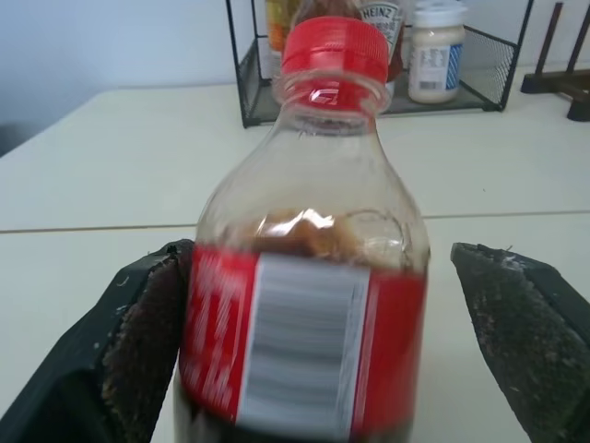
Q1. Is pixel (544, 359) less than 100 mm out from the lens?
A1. yes

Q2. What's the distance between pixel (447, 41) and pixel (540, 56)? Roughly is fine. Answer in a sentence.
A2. The vector from pixel (447, 41) to pixel (540, 56) has a length of 169 mm.

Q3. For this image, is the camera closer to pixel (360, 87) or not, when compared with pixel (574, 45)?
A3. yes

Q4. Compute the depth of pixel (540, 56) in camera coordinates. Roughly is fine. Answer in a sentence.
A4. Along the camera's viewing axis, pixel (540, 56) is 469 mm out.

